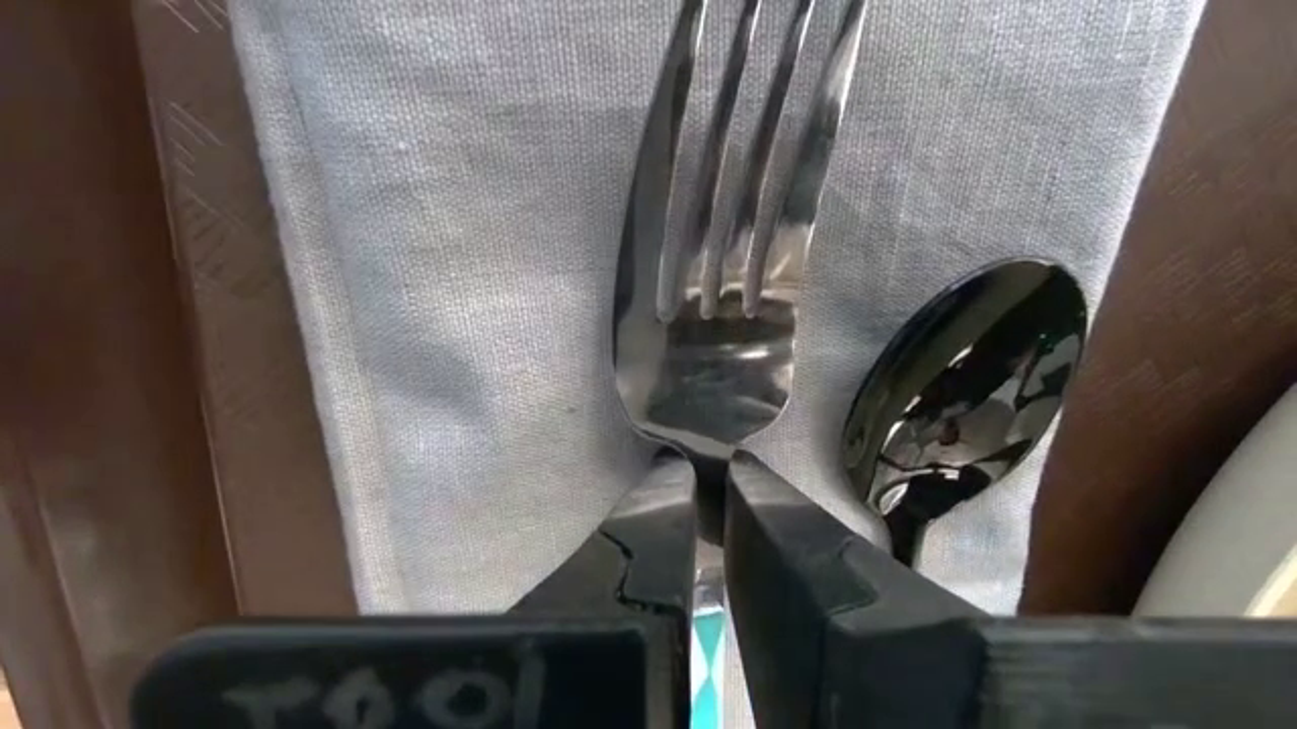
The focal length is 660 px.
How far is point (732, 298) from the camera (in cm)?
9.3
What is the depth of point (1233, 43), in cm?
10.4
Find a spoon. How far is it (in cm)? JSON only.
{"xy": [957, 403], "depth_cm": 10.3}
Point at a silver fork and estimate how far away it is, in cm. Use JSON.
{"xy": [704, 306], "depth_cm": 9.3}
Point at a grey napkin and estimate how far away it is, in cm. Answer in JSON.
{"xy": [448, 110], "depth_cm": 8.3}
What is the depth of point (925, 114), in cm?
9.1
